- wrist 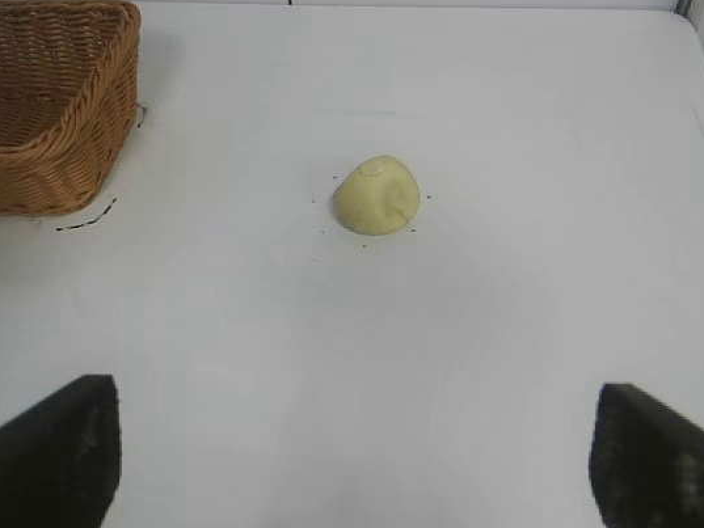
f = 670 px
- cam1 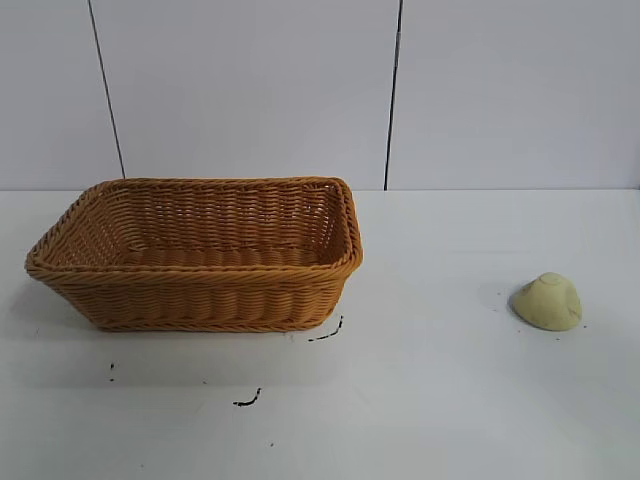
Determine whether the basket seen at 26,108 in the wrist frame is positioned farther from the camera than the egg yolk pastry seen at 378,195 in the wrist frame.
Yes.

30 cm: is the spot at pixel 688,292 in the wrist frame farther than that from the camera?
Yes.

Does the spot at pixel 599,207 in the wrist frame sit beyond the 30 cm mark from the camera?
Yes.

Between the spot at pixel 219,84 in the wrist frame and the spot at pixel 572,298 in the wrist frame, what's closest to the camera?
spot at pixel 572,298 in the wrist frame

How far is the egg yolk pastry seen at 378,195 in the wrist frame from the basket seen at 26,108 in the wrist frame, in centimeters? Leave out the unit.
34.0

